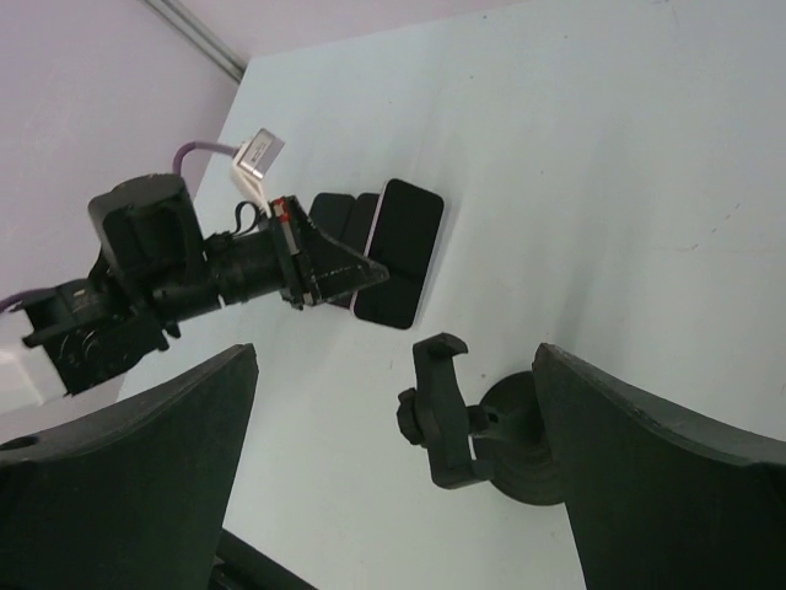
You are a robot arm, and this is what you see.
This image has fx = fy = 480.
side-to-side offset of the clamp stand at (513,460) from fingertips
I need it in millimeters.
101 millimeters right

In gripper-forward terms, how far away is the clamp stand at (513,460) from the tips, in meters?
0.072 meters

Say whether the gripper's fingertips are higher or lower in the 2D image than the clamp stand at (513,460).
higher

